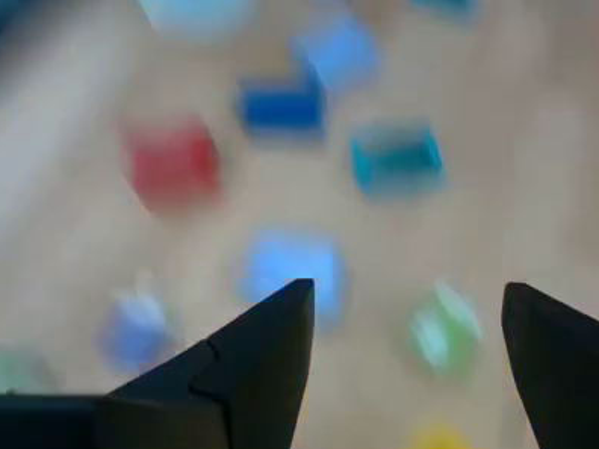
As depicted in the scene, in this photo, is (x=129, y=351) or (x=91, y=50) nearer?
(x=129, y=351)

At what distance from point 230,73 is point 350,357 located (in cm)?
25.9

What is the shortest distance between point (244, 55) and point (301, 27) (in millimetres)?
58

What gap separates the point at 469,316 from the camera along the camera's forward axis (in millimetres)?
279

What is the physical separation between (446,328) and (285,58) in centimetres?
27.2

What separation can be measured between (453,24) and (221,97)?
0.705ft

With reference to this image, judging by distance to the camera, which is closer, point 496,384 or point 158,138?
point 496,384

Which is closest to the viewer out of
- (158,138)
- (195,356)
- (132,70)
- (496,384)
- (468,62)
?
(195,356)

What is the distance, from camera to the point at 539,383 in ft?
0.27

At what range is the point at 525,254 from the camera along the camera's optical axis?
1.062 ft

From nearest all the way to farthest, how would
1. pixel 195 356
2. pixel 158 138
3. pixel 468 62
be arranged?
pixel 195 356 → pixel 158 138 → pixel 468 62

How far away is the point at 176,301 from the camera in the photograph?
341mm

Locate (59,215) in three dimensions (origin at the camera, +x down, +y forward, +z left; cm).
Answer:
(-0.7, 38.1, 17.3)

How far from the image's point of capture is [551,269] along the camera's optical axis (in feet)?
1.04

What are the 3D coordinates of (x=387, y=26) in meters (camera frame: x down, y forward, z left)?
(-0.179, 0.431, -0.080)

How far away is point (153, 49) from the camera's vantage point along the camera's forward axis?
17.61 inches

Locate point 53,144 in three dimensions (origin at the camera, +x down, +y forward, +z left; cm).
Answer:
(-6.4, 41.2, 19.2)

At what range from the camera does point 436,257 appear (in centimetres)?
33.1

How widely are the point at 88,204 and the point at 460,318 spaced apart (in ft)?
0.91

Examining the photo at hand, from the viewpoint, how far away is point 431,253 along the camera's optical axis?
333 mm

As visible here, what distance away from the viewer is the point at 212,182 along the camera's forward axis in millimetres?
363

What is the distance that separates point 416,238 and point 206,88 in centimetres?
21.8

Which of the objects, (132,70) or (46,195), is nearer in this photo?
(46,195)
